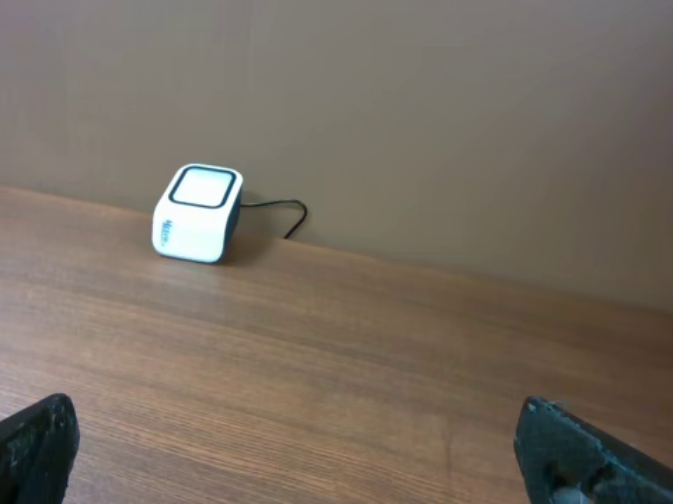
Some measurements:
* **depth of the surface at (278,24):** 0.550 metres
* **depth reading for the surface at (431,471):** 0.325 metres
* **depth reading for the surface at (325,350):** 0.429 metres
* **the surface at (145,457) ↔ the surface at (325,350) distance:** 0.186 metres
